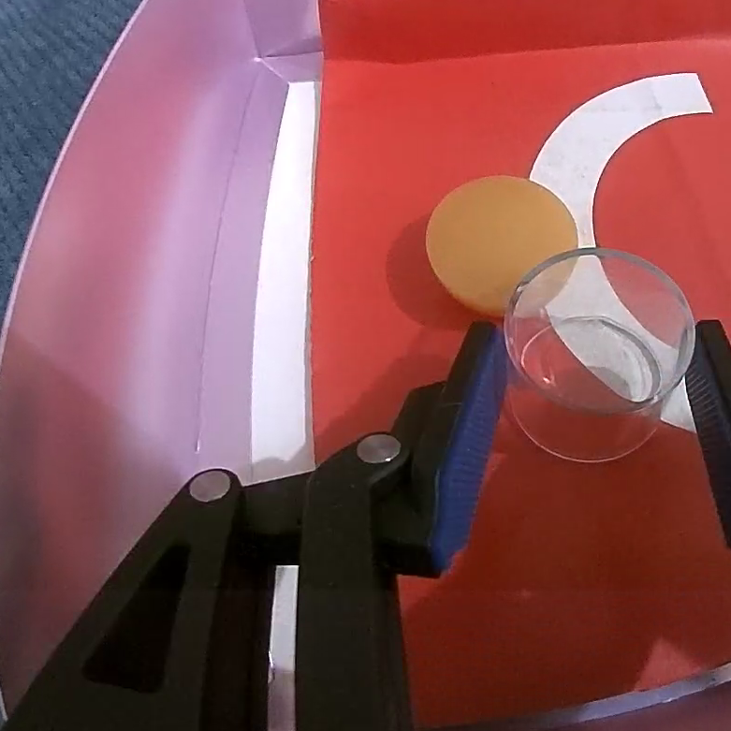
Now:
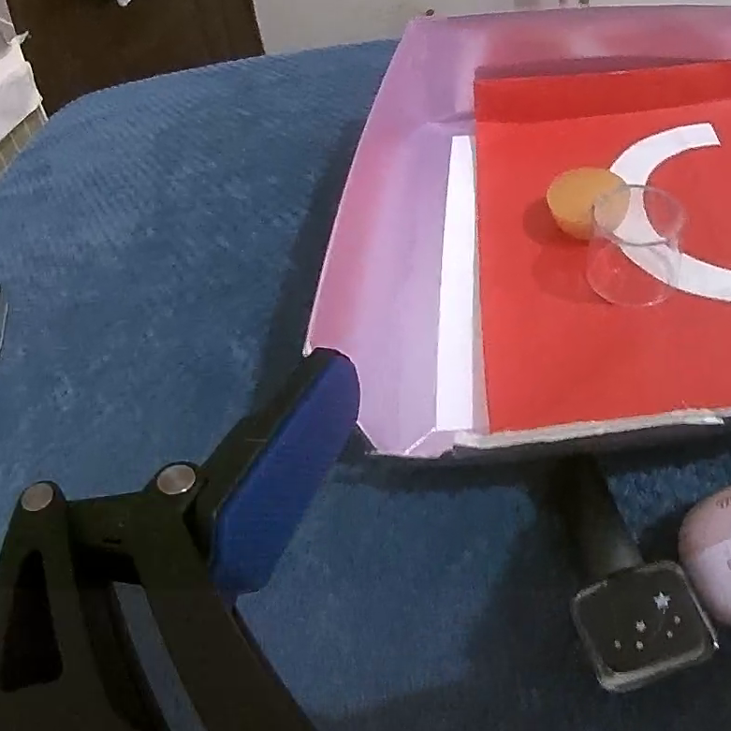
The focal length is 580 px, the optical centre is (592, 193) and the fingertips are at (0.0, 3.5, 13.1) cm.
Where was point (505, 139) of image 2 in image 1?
[370, 93]
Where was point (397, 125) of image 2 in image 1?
[193, 63]
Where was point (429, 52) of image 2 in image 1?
out of view
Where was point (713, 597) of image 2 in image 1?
out of view
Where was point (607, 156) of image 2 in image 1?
[537, 129]
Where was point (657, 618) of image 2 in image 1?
out of view
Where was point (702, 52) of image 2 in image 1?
out of view
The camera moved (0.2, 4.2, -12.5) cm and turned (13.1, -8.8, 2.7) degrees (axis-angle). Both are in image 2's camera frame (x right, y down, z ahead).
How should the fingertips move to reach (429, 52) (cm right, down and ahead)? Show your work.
Match in image 1: out of view, so can't triangulate
Estimated depth ≈ 30.7 cm
Right of the camera ≈ -9.0 cm
Down from the camera ≈ -7.8 cm
Offset = (right, down, depth) - fingertips = (-9.0, -7.8, 30.7) - (0.0, 3.5, 13.1) = (-9.0, -11.3, 17.6) cm
Would closing now pinch that exact spot? no
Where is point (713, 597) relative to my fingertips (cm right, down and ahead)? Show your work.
Match in image 1: out of view, so can't triangulate
Estimated depth ≈ 12.6 cm
Right of the camera ≈ 3.3 cm
Down from the camera ≈ 10.9 cm
Offset = (right, down, depth) - fingertips = (3.3, 10.9, 12.6) - (0.0, 3.5, 13.1) = (3.3, 7.4, -0.5) cm
Would closing now pinch that exact spot? no
